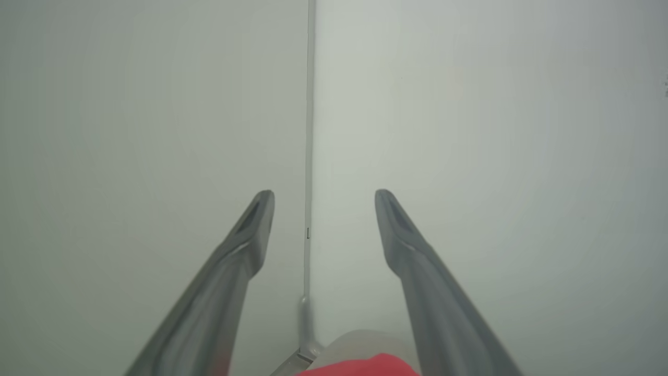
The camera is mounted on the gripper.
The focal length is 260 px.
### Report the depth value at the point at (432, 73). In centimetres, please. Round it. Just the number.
62

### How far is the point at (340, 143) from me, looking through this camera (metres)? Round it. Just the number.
0.77

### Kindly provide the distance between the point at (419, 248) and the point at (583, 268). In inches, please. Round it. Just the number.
26

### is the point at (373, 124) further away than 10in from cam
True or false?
true

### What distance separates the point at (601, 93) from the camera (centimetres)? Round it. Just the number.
46

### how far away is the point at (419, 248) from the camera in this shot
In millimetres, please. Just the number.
76

